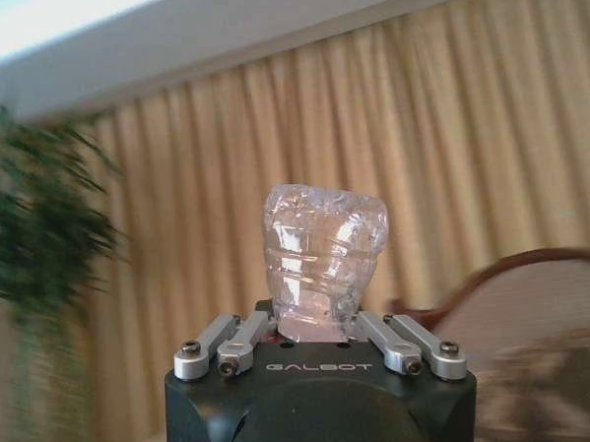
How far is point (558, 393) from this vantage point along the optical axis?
1.04m

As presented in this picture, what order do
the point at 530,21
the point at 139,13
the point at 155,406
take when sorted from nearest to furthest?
the point at 139,13, the point at 530,21, the point at 155,406

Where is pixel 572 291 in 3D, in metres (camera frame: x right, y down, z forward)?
(0.897, 0.230, 1.252)

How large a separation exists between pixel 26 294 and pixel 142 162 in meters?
1.03

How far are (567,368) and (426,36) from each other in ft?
5.45

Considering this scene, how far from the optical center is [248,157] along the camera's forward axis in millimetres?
2227

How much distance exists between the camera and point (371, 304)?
6.474 feet

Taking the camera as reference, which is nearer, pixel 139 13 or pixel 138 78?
pixel 139 13

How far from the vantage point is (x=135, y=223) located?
2.39 meters

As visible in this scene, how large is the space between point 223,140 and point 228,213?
43.5cm

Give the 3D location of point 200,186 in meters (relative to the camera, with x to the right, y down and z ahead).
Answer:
(-0.565, -0.206, 2.293)

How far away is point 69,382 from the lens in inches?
68.07

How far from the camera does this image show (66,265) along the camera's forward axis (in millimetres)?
1731

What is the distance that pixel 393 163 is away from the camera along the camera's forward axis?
6.505 ft

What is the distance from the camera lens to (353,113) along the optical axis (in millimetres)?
2072

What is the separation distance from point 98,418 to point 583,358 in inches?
101.15

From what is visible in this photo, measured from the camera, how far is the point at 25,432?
1.63m

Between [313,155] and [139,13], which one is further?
[313,155]

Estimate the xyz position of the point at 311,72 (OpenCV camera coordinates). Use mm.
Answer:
(93, -833, 2153)

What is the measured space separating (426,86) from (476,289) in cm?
112.4

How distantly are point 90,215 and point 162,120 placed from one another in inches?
33.84

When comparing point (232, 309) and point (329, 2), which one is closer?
point (329, 2)

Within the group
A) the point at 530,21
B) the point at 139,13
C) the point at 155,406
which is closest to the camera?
the point at 139,13
